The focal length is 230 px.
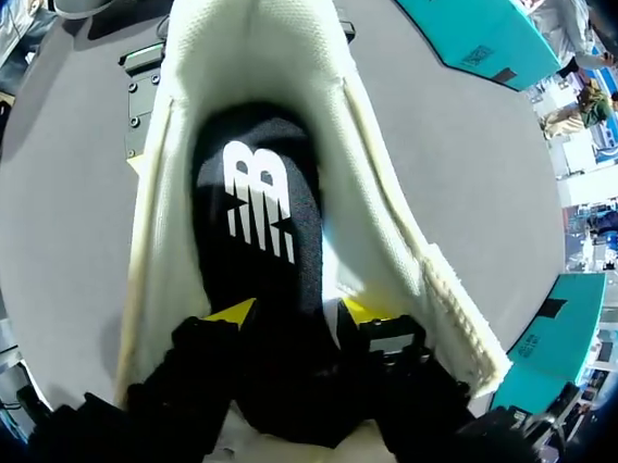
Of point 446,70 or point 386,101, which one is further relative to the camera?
point 446,70

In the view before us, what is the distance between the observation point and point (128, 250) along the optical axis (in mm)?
121

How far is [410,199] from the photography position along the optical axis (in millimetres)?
166

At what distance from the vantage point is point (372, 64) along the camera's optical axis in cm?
16.8

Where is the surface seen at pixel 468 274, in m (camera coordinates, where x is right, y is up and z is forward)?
(0.151, -0.043, 0.178)

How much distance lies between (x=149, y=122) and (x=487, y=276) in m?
0.30

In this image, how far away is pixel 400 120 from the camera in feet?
0.56

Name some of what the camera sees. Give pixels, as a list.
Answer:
- black insole (260, 196)

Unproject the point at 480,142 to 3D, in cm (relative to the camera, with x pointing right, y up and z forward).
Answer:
(19.6, 9.6, 19.4)

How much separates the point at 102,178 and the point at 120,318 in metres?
0.10

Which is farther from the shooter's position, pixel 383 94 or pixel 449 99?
pixel 449 99

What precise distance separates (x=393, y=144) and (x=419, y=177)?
3.5 centimetres

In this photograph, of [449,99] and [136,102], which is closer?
[136,102]

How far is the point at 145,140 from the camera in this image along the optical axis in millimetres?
79

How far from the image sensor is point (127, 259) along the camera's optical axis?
12.1cm

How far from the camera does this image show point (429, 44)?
19.3cm

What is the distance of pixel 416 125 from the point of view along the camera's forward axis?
173 mm

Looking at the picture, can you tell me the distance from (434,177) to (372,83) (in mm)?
98
